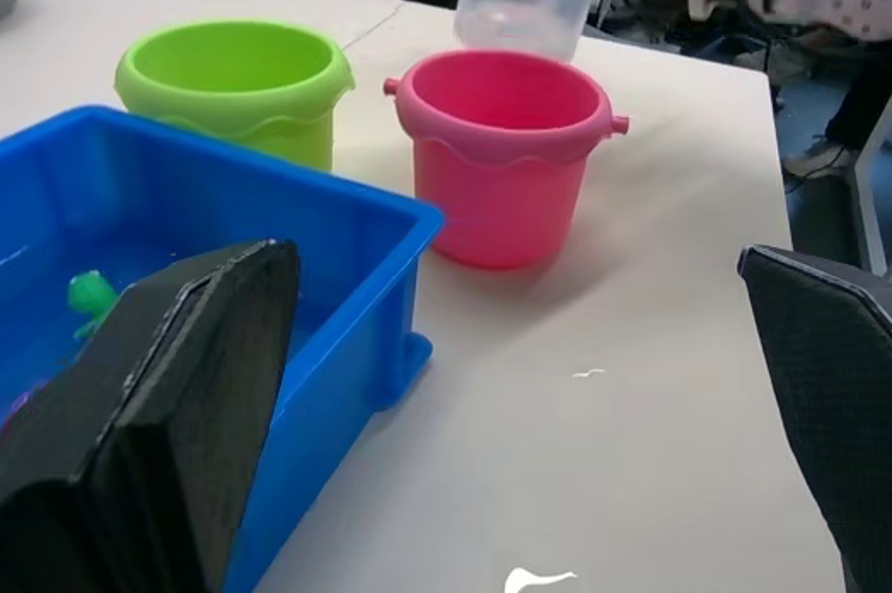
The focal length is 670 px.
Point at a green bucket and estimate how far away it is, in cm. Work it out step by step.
Location: (214, 96)
Endpoints: (134, 44), (333, 106)
Span in pixels = √((333 − 134)² + (106 − 44)²) = 208 px
True span ≈ 10.7 cm
Distance from the camera = focal length × true span ÷ span in pixels = 670 × 10.7 ÷ 208 = 34.5 cm
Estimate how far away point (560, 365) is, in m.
0.331
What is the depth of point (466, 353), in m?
0.330
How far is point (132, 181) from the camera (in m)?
0.334
